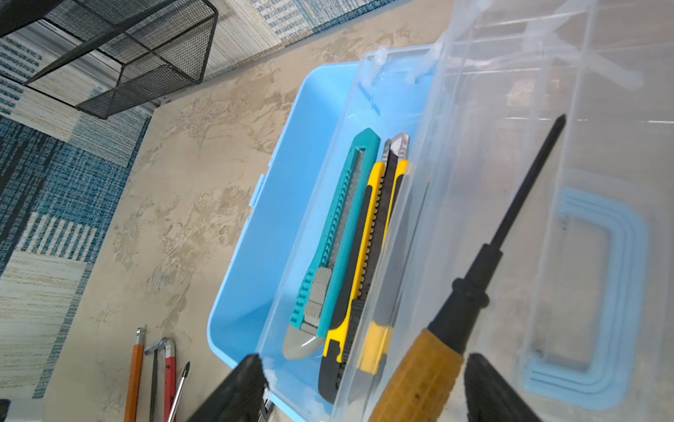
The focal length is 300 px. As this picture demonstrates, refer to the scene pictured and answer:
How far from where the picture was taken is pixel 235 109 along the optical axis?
1.719ft

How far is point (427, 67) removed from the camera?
0.216 meters

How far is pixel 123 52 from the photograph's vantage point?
0.629 meters

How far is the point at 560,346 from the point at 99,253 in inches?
30.35

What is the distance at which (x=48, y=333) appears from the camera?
0.644 metres

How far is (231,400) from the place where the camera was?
78mm

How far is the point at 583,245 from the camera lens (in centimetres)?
19.2

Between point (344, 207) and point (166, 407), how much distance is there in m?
0.333

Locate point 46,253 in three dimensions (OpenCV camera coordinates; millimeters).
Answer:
(-564, 76, 641)

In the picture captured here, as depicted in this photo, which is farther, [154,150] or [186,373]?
[154,150]

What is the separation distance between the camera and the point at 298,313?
207 mm

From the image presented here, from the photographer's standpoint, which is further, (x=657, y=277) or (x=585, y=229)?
(x=585, y=229)

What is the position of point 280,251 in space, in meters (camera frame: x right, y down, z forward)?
(-0.056, 0.038, 0.315)

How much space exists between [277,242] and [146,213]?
1.310ft

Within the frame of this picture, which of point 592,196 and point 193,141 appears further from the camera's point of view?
point 193,141

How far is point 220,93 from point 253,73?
8.6 cm

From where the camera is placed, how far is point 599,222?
191mm

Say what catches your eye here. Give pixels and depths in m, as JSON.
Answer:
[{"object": "yellow-and-black utility knife", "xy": [370, 237], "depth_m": 0.190}, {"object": "orange-handled screwdriver", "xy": [412, 398], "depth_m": 0.112}, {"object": "teal utility knife", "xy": [342, 228], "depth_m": 0.214}, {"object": "blue handle", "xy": [623, 292], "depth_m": 0.173}]
